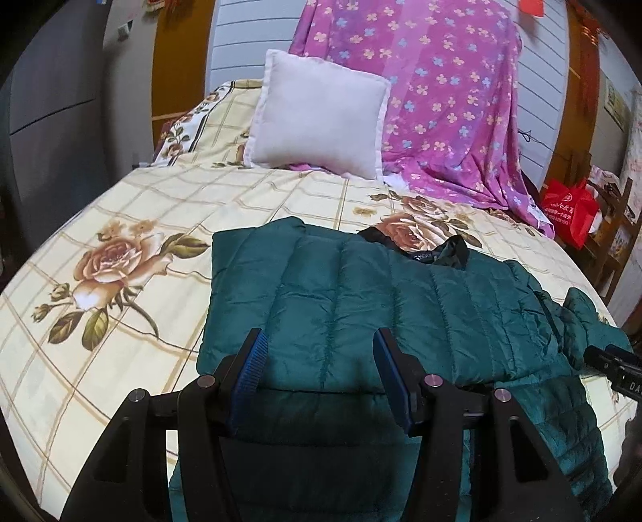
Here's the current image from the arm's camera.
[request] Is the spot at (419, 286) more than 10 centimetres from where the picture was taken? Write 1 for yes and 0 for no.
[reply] 1
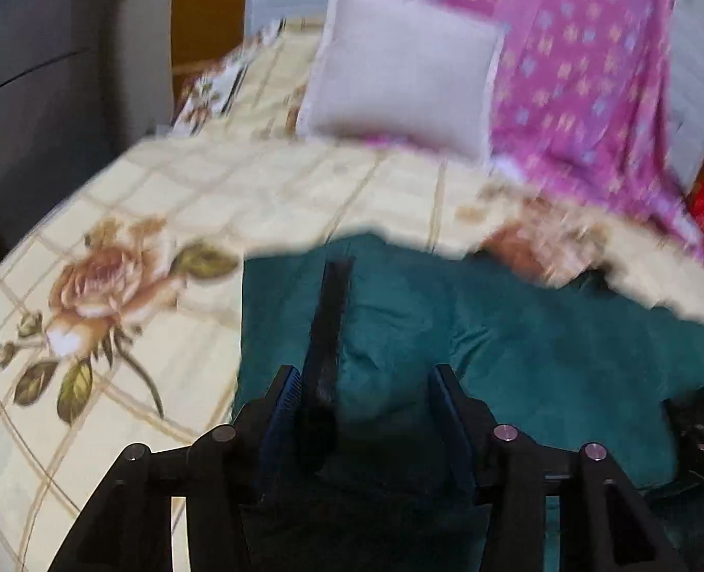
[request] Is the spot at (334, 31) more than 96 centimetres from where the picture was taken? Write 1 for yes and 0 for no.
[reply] 0
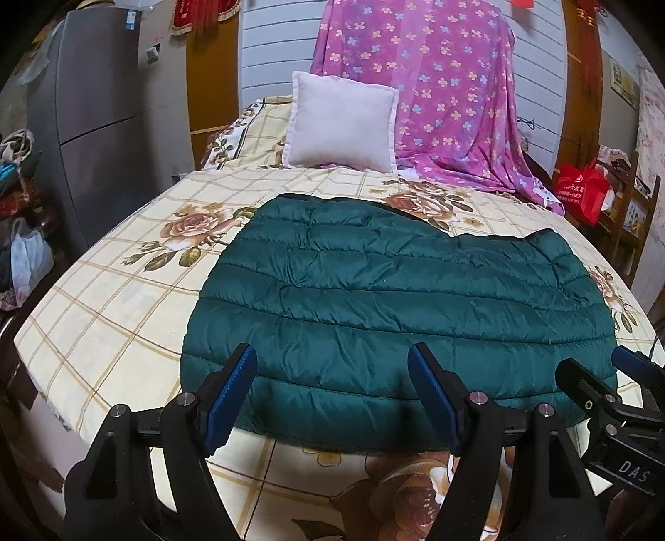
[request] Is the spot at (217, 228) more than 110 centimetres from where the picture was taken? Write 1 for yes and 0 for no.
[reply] 0
